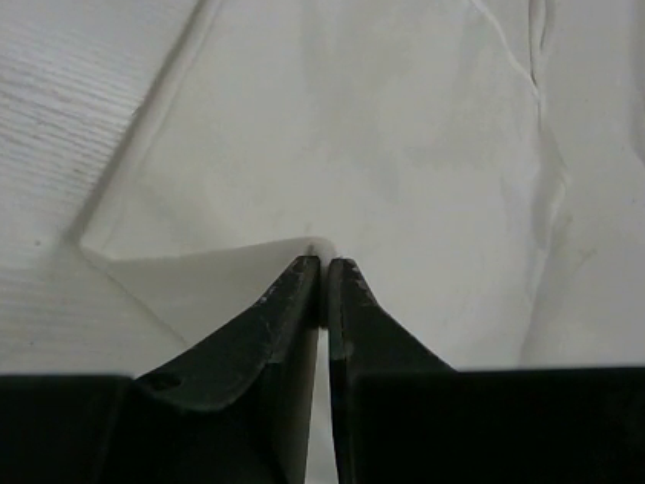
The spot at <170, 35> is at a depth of 0.226 m.
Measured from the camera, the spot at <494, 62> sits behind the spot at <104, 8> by 0.197 m.
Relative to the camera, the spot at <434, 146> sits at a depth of 0.357 m.
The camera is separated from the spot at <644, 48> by 0.643 m.
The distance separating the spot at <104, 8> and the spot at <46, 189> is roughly 0.067 m.
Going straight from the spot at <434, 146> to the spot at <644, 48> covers 0.440 m.
